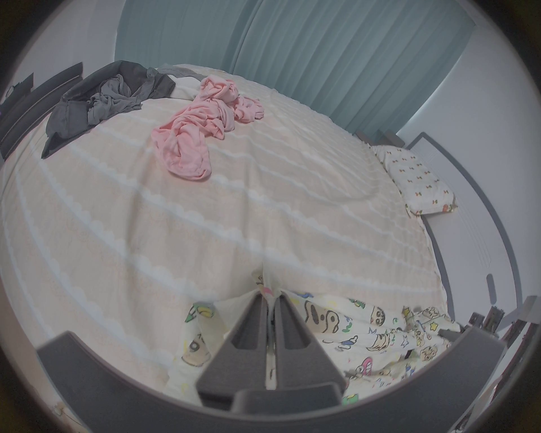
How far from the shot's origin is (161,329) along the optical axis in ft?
0.313

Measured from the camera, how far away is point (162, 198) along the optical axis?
166 mm

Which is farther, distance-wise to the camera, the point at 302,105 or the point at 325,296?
the point at 302,105

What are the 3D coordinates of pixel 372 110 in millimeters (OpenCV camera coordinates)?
(996, -1025, 1025)

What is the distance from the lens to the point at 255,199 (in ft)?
0.718

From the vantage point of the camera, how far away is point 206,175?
207mm

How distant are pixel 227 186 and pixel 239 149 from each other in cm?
10.9

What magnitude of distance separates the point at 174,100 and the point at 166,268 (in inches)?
18.63

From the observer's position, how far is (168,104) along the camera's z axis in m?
0.293

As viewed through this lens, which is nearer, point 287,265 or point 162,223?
point 162,223

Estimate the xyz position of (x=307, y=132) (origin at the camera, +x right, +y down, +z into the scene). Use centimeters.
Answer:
(14.7, -32.4, 50.8)

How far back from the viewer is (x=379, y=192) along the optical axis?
47.1 cm

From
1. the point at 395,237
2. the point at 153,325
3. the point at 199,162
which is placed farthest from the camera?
the point at 395,237

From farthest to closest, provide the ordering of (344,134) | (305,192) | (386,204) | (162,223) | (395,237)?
1. (344,134)
2. (386,204)
3. (395,237)
4. (305,192)
5. (162,223)

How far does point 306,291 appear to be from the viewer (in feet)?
0.577

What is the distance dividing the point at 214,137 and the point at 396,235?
1.863ft

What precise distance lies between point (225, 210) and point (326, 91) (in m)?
1.418

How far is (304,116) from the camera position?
25.99 inches

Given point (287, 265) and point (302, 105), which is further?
point (302, 105)

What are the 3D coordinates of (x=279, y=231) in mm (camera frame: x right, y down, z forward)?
(14, 21, 206)

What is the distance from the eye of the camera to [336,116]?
1116 millimetres

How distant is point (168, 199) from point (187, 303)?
131 millimetres

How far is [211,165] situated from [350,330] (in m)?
0.314
